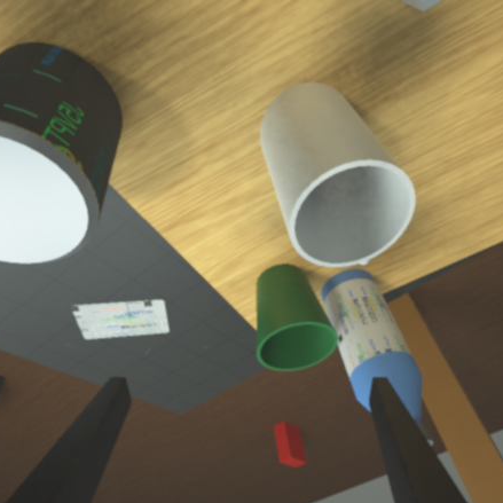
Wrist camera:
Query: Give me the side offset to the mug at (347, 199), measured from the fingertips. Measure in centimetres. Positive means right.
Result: +6.0
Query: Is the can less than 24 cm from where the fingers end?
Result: Yes
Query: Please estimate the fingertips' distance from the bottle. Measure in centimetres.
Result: 21.1
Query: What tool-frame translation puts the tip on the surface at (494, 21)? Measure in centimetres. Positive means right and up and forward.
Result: (+15.5, +13.4, +19.4)
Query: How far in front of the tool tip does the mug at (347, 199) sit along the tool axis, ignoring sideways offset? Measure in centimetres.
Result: 15.2
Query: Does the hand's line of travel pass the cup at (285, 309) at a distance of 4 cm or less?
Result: No
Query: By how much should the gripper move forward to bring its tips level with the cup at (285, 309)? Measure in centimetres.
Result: 16.0
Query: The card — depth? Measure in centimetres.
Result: 38.4
